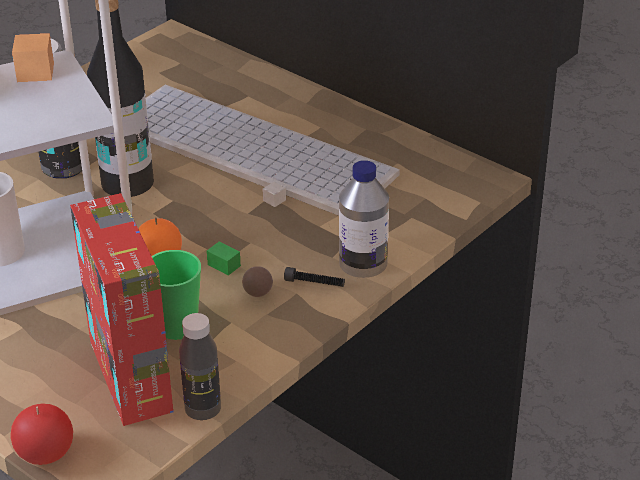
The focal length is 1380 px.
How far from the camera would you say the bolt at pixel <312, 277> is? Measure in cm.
180 cm.
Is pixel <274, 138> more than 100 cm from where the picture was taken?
Yes.
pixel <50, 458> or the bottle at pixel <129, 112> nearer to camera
Pixel <50, 458>.
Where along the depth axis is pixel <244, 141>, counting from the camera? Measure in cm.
205 cm.
